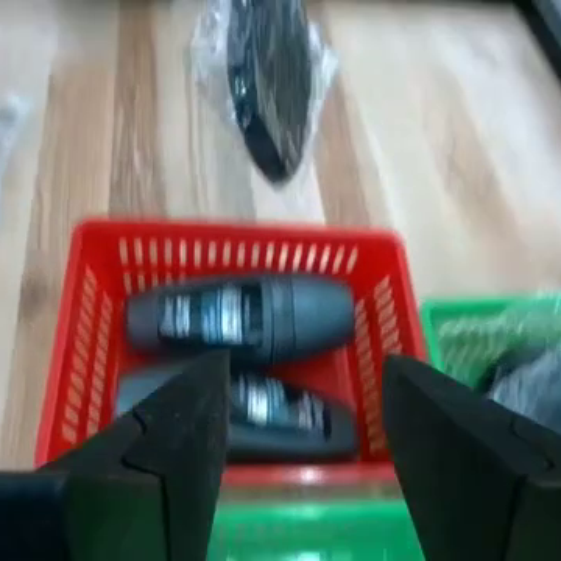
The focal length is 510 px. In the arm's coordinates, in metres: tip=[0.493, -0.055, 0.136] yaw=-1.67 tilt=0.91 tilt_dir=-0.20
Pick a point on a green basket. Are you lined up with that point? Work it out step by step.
Green basket: at (466, 348)
Going straight down, the gripper lands at: (249, 470)
Error right in the picture: about 0.098 m
Error up in the picture: about 0.054 m
Picture right, in the arm's axes = (cos(yaw), sin(yaw)) = (cos(-1.67), sin(-1.67)) = (-0.099, -0.995)
Picture up, in the arm's axes = (-sin(yaw), cos(yaw)) = (0.995, -0.099)
Move = error right * picture right + error up * picture up = 0.098 * (-0.099, -0.995) + 0.054 * (0.995, -0.099) = (0.044, -0.103) m
Goal = tip + move = (0.493, -0.055) + (0.044, -0.103) = (0.537, -0.158) m
Length of the move = sqrt(0.044^2 + (-0.103)^2) = 0.112 m
Lined up (within 0.02 m)? 0.112 >= 0.02, so no
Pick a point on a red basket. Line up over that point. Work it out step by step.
Red basket: at (130, 256)
Going straight down, the gripper lands at: (249, 470)
Error right in the picture: about -0.060 m
Error up in the picture: about 0.096 m
Picture right, in the arm's axes = (cos(yaw), sin(yaw)) = (cos(-1.67), sin(-1.67)) = (-0.099, -0.995)
Picture up, in the arm's axes = (-sin(yaw), cos(yaw)) = (0.995, -0.099)
Move = error right * picture right + error up * picture up = -0.060 * (-0.099, -0.995) + 0.096 * (0.995, -0.099) = (0.101, 0.050) m
Goal = tip + move = (0.493, -0.055) + (0.101, 0.050) = (0.594, -0.005) m
Length of the move = sqrt(0.101^2 + 0.050^2) = 0.113 m
Lined up to begin with (within 0.02 m)? 0.113 >= 0.02, so no
